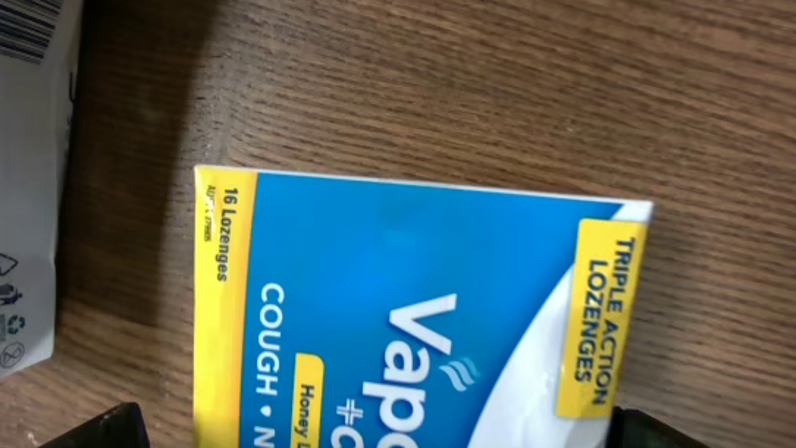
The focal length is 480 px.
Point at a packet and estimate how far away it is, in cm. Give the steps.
Pixel: (413, 306)
Opposite edges: (196, 343), (623, 347)
Apparent size = sqrt((623 - 196)^2 + (347 - 343)^2) = 427 px
Real size: about 7.7 cm
Depth = focal length * real size / apparent size = 480 * 7.7 / 427 = 8.7 cm
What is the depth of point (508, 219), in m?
0.081
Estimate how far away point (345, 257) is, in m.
0.084
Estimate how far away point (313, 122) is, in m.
0.110
